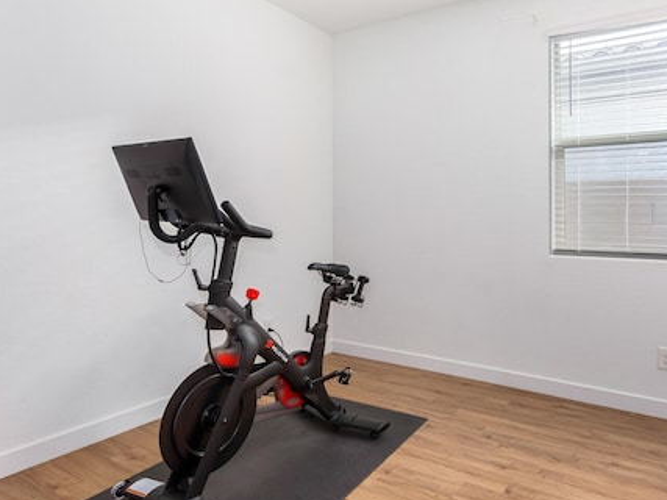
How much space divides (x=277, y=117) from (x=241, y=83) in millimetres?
373

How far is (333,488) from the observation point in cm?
215

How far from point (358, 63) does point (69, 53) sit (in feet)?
6.89

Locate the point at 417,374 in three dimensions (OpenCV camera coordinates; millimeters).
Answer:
(620, 892, 3526)

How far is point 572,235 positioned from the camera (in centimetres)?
296

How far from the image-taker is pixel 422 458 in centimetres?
235

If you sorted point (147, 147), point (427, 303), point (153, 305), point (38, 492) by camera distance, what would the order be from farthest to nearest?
point (427, 303) > point (153, 305) > point (38, 492) > point (147, 147)

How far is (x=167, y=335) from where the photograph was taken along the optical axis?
2933mm

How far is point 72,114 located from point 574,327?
3.02 m

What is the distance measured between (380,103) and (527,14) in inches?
48.3

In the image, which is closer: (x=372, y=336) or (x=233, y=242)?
(x=233, y=242)

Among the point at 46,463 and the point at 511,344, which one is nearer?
the point at 46,463

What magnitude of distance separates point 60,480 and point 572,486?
2213 millimetres

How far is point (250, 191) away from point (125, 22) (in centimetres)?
121

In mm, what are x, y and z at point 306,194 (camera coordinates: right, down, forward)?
(-195, -437, 3797)

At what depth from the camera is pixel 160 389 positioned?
2934 millimetres

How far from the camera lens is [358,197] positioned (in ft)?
12.8

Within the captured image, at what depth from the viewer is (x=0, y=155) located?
7.30 feet

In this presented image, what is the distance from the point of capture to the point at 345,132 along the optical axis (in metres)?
3.92

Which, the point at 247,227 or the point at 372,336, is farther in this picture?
the point at 372,336

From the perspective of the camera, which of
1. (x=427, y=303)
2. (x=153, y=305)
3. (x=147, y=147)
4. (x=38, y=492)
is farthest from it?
(x=427, y=303)

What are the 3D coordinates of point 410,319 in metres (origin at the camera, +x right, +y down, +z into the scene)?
(0.59, 0.52, 3.66)

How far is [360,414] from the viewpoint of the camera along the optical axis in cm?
284
